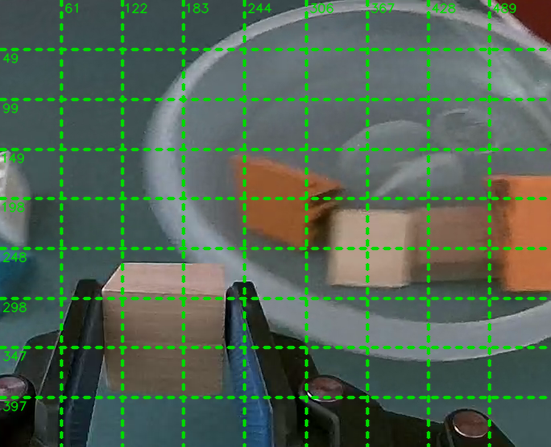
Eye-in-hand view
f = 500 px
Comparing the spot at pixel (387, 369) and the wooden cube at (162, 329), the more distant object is the spot at pixel (387, 369).
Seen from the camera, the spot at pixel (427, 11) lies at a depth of 27.0 centimetres.
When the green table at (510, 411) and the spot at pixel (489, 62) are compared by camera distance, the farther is the spot at pixel (489, 62).
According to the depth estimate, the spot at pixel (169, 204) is 17.9 centimetres from the camera.
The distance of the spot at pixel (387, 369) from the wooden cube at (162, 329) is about 8.9 centimetres.
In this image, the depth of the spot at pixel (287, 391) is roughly 8.3 centimetres.
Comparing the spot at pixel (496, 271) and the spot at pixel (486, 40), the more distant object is the spot at pixel (486, 40).
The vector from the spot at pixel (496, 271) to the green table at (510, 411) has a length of 5.5 centimetres.
